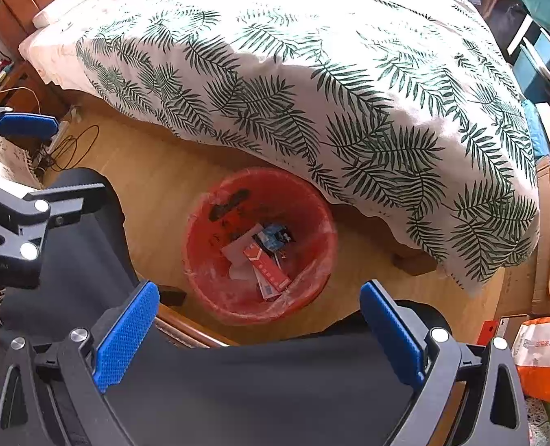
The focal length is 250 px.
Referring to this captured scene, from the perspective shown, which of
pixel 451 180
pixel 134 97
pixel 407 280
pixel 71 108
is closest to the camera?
pixel 451 180

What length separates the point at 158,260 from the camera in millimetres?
756

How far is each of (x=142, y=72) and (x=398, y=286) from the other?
91.8 centimetres

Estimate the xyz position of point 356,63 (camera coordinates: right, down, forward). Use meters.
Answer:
(0.112, -0.207, 0.269)

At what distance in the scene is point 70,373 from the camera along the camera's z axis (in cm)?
4.3

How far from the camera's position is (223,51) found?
295 mm

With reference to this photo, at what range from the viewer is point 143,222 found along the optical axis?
2.601 ft

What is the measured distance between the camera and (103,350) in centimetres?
6.0

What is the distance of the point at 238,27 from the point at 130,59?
238mm

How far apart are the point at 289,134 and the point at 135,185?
70.9 centimetres

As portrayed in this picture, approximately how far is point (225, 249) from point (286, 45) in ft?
1.689

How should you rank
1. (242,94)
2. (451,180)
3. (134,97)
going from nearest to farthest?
(451,180), (242,94), (134,97)

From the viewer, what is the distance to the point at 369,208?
1.389 ft

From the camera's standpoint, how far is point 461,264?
0.342 metres

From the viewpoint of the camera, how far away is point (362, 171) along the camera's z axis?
358 millimetres

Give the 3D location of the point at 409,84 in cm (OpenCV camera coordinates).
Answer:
(18.2, -17.9, 26.0)

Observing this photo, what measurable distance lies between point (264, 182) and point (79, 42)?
2.029 ft

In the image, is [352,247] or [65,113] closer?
[352,247]

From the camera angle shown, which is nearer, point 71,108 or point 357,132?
point 357,132

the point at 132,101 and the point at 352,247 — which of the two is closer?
the point at 132,101

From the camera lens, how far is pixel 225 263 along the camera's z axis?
0.634 meters

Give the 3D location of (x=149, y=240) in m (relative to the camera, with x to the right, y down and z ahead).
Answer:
(-0.422, 0.062, 0.775)

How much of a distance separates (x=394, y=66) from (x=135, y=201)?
2.893 feet
